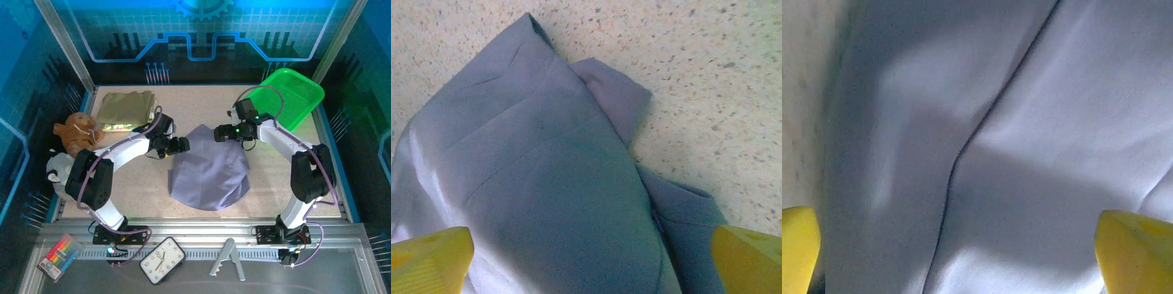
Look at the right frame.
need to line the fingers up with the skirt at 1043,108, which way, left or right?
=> Right
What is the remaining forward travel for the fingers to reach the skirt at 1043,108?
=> 59 mm
